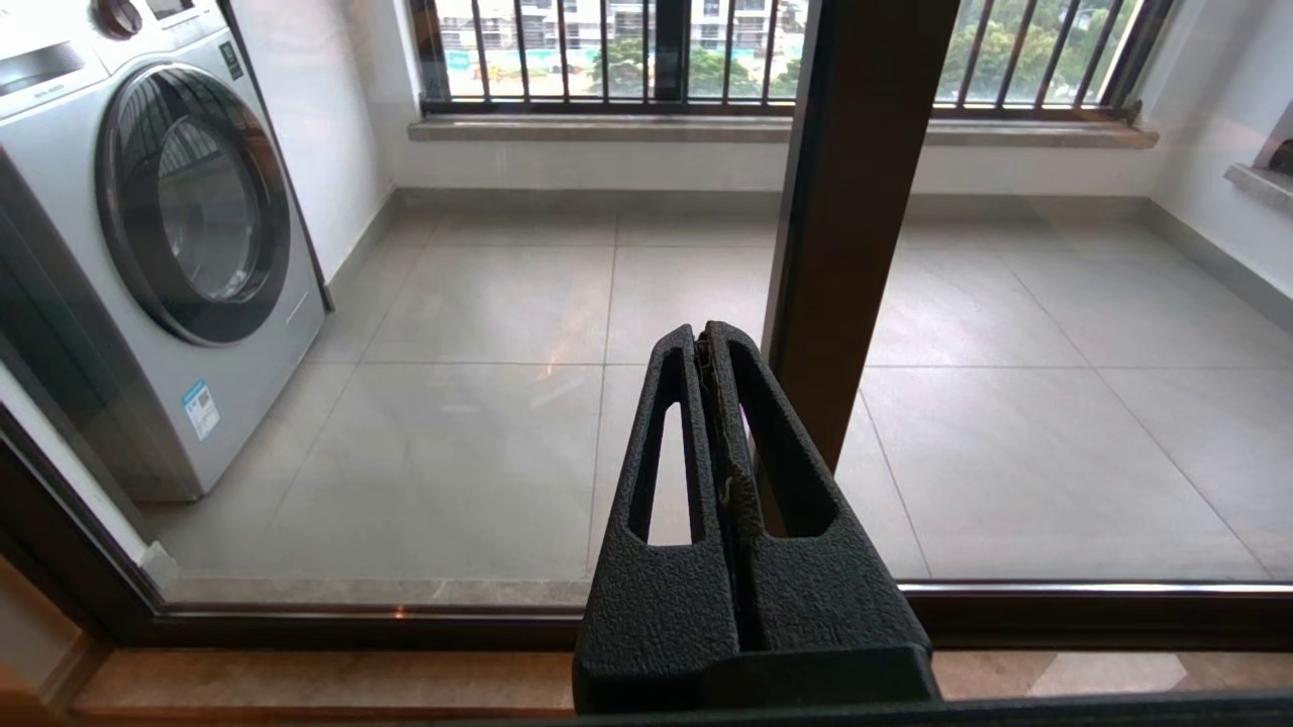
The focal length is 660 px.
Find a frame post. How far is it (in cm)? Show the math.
Pixel: (859, 203)
Edges: (781, 206), (898, 236)
Span in pixels = √((898 − 781)² + (236 − 206)²) = 121 px
True span ≈ 10.3 cm
Distance from the camera = focal length × true span ÷ span in pixels = 660 × 10.3 ÷ 121 = 56.2 cm
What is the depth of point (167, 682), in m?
0.983
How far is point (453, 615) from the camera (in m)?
1.022
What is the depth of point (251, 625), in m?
1.042
